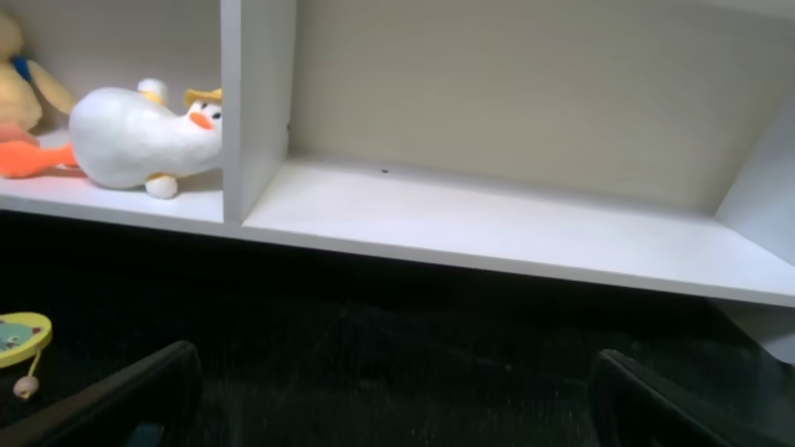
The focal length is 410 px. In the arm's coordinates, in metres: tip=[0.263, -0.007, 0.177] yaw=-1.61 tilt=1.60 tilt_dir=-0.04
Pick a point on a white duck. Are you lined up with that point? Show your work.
White duck: pixel (138, 138)
Going straight down, the gripper lands: below the image
Offset right in the image: about -0.187 m
Offset up in the image: about 0.210 m
Image right, in the arm's axes = (cos(yaw), sin(yaw)) = (cos(-1.61), sin(-1.61)) = (-0.039, -0.999)
Image up, in the arm's axes = (-sin(yaw), cos(yaw)) = (0.999, -0.039)
Move = offset right * image right + offset up * image up = -0.187 * (-0.039, -0.999) + 0.210 * (0.999, -0.039) = (0.217, 0.179) m
Target = tip + move = (0.263, -0.007) + (0.217, 0.179) = (0.480, 0.172) m
Length of the move = sqrt(0.217^2 + 0.179^2) = 0.281 m
Lined up (within 0.02 m)? 0.281 >= 0.02, so no
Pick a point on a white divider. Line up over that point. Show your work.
White divider: pixel (258, 113)
Going straight down, the gripper lands: below the image
Offset right in the image: about -0.109 m
Offset up in the image: about 0.238 m
Image right, in the arm's axes = (cos(yaw), sin(yaw)) = (cos(-1.61), sin(-1.61)) = (-0.039, -0.999)
Image up, in the arm's axes = (-sin(yaw), cos(yaw)) = (0.999, -0.039)
Move = offset right * image right + offset up * image up = -0.109 * (-0.039, -0.999) + 0.238 * (0.999, -0.039) = (0.242, 0.100) m
Target = tip + move = (0.263, -0.007) + (0.242, 0.100) = (0.505, 0.093) m
Length of the move = sqrt(0.242^2 + 0.100^2) = 0.262 m
Lined up already (within 0.02 m)? 0.262 >= 0.02, so no
